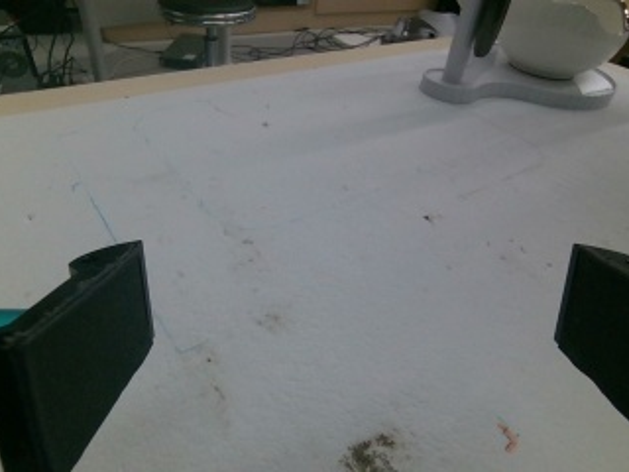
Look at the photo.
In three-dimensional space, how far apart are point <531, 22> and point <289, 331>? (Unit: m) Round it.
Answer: Best guess: 0.42 m.
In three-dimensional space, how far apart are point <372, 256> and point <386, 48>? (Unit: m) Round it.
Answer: Best guess: 0.46 m.
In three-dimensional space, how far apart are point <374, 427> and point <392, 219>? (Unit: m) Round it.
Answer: Best guess: 0.14 m.
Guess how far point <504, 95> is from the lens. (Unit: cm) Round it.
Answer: Depth: 47 cm.
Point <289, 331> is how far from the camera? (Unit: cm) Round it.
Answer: 20 cm.
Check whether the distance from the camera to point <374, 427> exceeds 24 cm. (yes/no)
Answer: no
